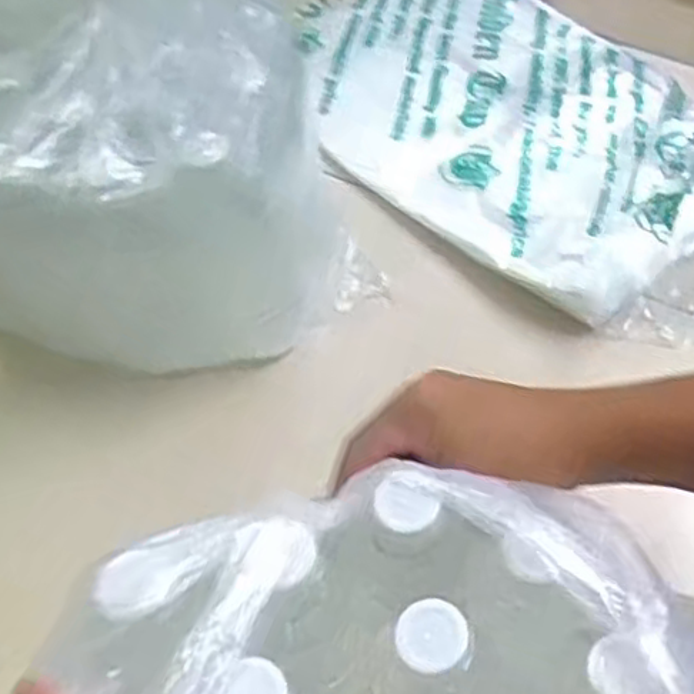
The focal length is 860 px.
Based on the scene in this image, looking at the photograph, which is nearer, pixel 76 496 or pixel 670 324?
pixel 670 324

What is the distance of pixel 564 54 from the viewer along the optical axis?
0.731 m

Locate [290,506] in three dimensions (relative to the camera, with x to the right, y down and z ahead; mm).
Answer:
(-41, 118, 663)

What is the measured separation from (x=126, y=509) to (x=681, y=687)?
46.6 centimetres

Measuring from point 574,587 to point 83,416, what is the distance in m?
0.437

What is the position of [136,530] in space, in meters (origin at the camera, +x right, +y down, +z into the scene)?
(-0.154, 0.134, 0.667)

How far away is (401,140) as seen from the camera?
69.8cm

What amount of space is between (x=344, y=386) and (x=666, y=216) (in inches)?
9.97

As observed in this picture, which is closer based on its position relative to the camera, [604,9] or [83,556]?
[83,556]

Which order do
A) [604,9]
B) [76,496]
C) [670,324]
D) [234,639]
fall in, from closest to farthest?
[234,639], [670,324], [76,496], [604,9]

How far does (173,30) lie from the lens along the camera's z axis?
0.483 metres

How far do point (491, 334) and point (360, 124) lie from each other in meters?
0.217

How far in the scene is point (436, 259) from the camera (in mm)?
635

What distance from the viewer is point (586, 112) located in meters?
0.683

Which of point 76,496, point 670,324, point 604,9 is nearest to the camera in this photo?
point 670,324

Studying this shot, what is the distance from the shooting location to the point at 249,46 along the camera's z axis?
0.506 m

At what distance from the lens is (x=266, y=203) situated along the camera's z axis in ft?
1.687

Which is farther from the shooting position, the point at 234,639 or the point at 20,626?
the point at 20,626

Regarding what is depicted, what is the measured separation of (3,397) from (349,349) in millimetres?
249

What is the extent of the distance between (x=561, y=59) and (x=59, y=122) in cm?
43.8

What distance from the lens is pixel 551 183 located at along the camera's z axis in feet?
2.131

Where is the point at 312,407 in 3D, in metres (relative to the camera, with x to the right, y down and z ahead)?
(-0.024, 0.044, 0.640)

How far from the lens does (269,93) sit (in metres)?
0.508
